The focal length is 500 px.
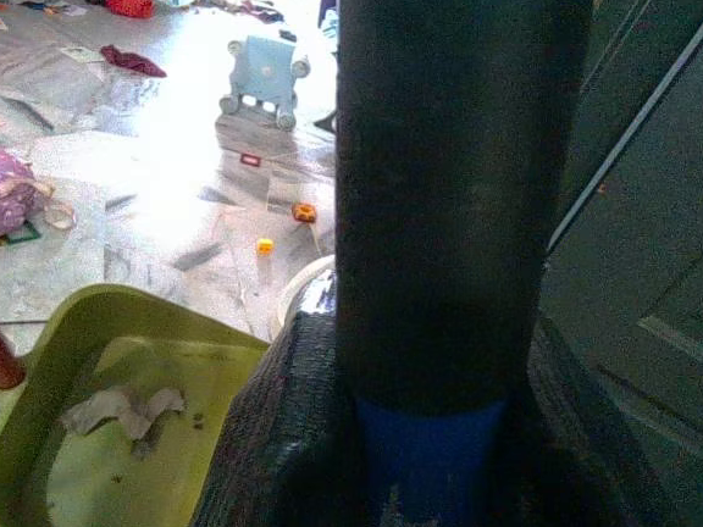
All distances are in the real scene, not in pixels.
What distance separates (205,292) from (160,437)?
2.085 ft

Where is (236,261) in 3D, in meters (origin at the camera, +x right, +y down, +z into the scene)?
(-0.302, -0.005, 1.299)

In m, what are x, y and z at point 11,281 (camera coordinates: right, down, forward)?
(-0.686, 0.035, 1.015)

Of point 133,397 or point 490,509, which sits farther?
point 133,397

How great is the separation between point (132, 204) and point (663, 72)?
1264 mm

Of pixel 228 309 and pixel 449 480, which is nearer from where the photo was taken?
pixel 449 480

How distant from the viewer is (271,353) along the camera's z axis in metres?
0.073

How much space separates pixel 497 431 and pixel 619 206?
1.627ft

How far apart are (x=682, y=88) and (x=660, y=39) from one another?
0.051 metres

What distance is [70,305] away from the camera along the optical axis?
0.505 meters

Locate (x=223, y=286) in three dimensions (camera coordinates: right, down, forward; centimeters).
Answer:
(-31.2, 5.5, 121.5)

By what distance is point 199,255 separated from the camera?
1272 millimetres

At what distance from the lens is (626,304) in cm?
51.8

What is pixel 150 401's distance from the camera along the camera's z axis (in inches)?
22.95

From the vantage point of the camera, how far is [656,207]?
0.470m

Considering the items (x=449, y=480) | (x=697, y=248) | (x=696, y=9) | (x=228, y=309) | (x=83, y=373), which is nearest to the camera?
(x=449, y=480)

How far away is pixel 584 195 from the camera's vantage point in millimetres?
491

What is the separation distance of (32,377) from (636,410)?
0.630m

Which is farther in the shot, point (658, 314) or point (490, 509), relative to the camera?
point (658, 314)

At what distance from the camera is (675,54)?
1.339 ft

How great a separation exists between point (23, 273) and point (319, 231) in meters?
0.775

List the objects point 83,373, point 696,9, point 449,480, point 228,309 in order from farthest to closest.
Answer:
point 228,309 → point 83,373 → point 696,9 → point 449,480

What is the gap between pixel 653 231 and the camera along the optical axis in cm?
47.9
